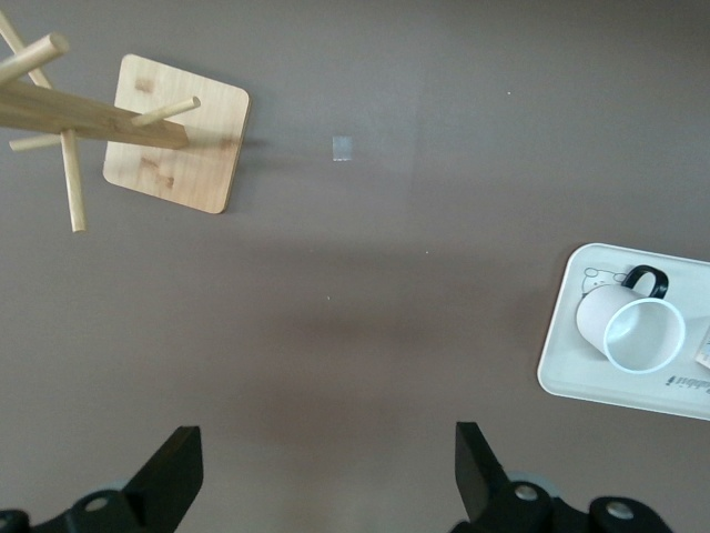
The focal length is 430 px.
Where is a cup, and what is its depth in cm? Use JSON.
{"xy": [635, 328], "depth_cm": 59.0}
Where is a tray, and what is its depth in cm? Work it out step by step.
Position in the image: (572, 371)
Edges: (621, 406), (647, 252)
Size in the image = sqrt((647 - 621)^2 + (406 - 252)^2) = 156 px
Real size ≈ 22.2 cm
Depth = focal length * real size / size in the image = 430 * 22.2 / 156 = 61.2 cm
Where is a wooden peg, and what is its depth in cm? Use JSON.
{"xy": [193, 102], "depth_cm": 38.0}
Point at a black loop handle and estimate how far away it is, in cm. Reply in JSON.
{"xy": [659, 289], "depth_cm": 56.7}
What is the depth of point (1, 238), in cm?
58.1
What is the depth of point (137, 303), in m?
0.596
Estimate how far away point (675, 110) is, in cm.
52.9
